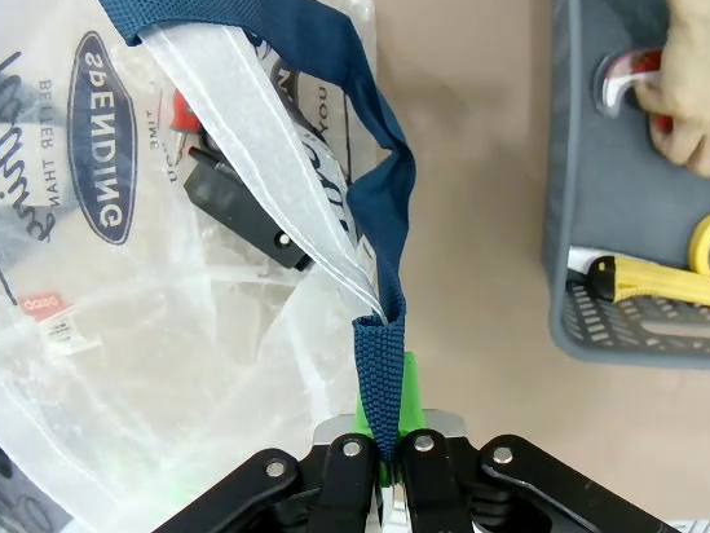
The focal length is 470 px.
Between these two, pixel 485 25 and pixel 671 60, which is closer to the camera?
pixel 671 60

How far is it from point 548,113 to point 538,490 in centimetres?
30.7

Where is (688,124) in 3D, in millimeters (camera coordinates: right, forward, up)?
(212, 232, 92)

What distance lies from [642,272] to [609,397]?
127mm

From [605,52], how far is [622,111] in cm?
4.8

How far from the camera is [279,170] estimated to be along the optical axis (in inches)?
3.95

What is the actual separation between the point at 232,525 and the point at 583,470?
1.297ft

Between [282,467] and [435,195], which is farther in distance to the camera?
[435,195]

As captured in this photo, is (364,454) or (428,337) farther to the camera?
(428,337)

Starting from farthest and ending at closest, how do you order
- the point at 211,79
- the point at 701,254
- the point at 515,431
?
the point at 515,431 > the point at 701,254 > the point at 211,79

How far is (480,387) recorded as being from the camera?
0.372 meters

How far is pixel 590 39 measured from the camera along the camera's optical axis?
288 millimetres

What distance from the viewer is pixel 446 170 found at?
0.343 m

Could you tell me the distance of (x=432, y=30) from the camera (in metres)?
0.323

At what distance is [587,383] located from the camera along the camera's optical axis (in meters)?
0.352

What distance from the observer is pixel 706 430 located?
0.334 meters

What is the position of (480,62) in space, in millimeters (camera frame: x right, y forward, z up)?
(94, 321, 156)

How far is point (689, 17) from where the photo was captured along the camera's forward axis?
0.182 m

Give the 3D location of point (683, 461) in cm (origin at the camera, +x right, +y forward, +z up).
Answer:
(32.0, 34.4, -19.1)

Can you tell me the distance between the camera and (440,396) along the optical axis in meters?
0.381

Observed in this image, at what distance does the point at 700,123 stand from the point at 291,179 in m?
0.274

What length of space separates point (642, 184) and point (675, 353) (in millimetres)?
149

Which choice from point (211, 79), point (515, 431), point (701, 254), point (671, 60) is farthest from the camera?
point (515, 431)
